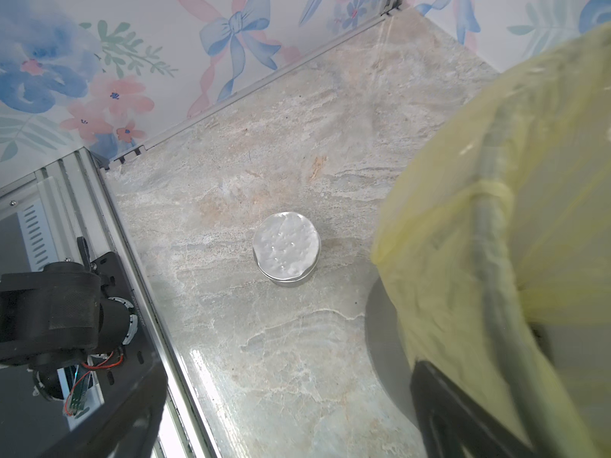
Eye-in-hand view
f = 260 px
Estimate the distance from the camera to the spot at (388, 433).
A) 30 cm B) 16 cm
A

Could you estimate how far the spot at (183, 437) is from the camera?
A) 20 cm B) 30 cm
B

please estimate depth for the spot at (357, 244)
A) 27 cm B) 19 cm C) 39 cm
C

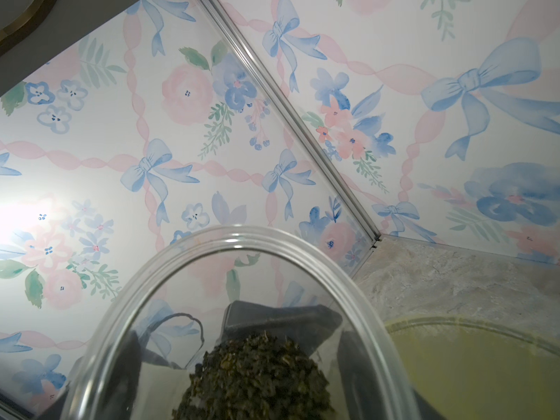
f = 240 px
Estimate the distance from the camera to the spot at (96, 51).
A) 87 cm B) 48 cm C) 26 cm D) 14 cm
B

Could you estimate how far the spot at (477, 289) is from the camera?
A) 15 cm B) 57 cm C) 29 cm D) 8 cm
B

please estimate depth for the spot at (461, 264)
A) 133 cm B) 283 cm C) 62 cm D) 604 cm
C

